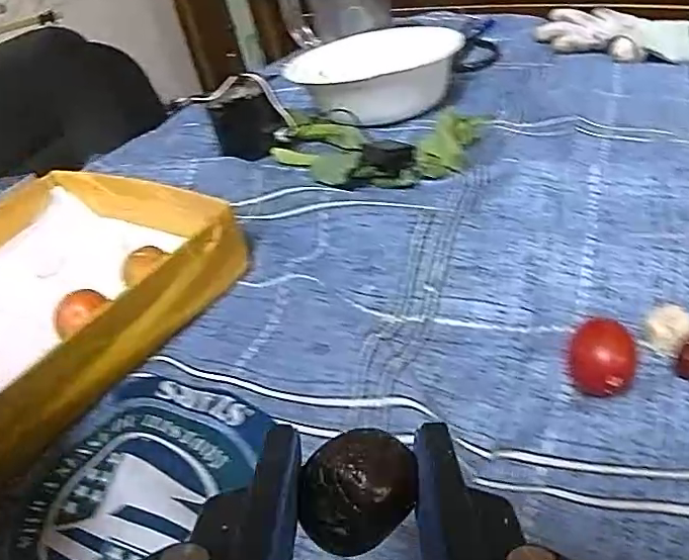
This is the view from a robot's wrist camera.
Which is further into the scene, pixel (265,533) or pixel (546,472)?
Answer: pixel (546,472)
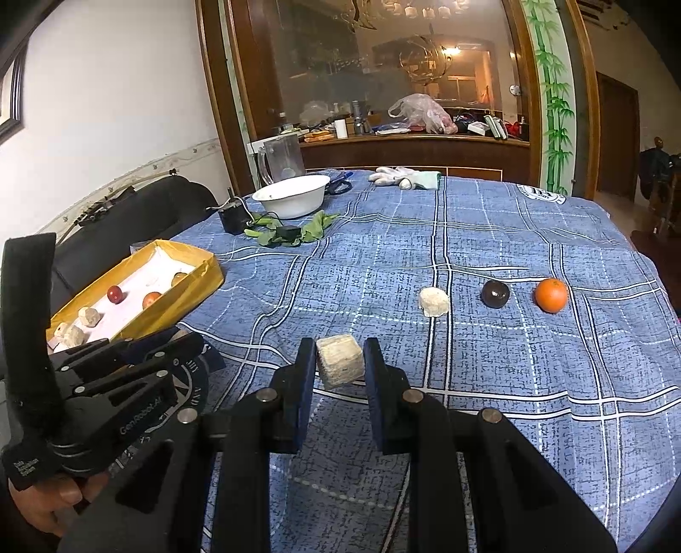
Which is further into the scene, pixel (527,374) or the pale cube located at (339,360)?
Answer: pixel (527,374)
